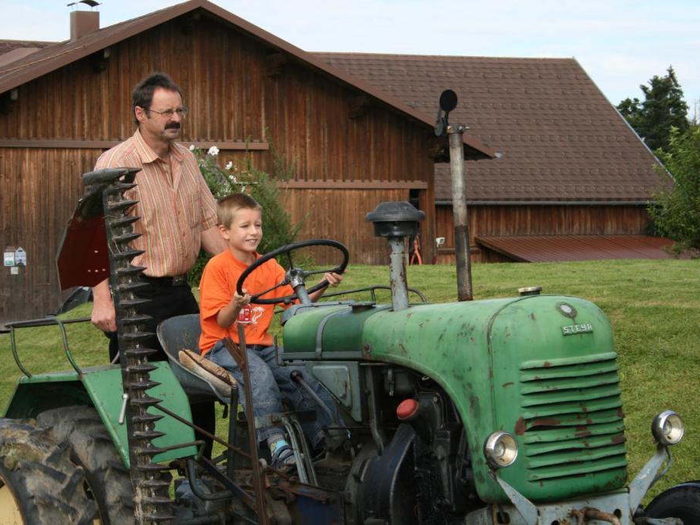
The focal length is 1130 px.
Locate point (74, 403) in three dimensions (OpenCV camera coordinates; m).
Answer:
(-1.18, 0.60, 4.83)

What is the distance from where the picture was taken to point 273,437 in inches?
180

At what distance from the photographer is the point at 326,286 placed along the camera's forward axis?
16.6 ft

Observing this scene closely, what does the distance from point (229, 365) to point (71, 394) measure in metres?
0.70

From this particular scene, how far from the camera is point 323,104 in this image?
68.9 ft

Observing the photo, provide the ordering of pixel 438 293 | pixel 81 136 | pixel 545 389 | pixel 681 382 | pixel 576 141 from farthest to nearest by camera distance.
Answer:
pixel 576 141, pixel 81 136, pixel 438 293, pixel 681 382, pixel 545 389

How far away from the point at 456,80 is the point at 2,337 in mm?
17284

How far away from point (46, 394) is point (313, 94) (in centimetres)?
1642

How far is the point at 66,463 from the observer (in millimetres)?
4275

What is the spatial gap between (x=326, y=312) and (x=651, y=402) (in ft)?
12.4

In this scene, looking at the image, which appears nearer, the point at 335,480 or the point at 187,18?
the point at 335,480

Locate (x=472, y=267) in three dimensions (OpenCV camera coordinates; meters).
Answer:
(1.77, 0.08, 16.31)

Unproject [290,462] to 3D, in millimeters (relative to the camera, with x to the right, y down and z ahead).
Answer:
(-239, 807, 4568)

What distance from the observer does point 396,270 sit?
4.28m

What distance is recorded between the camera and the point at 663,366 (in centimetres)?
833

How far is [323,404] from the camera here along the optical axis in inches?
181

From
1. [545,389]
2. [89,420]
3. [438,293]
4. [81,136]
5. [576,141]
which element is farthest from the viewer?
[576,141]

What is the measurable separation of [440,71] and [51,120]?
1366 cm

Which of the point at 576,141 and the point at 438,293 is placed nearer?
the point at 438,293

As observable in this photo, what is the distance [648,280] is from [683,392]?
4.48 m

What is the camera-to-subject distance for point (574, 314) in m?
3.84

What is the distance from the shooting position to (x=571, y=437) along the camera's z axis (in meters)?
3.77

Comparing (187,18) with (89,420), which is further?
(187,18)
